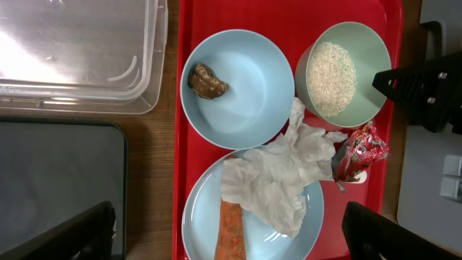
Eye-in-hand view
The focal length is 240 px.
1. how far r the fingers from the red wrapper
In millimeters, please.
310
2. Need to align with the pale green bowl located at (349, 35): what's my horizontal and vertical correction in millimeters? Positive means left and down.
(-144, -52)
3. Tell me the gap between the fingertips and the small blue bowl located at (240, 119). In millimeters, please.
195
4. how far do the fingers have to go forward to get to the pale green bowl located at (349, 35)
In millimeters, please.
235
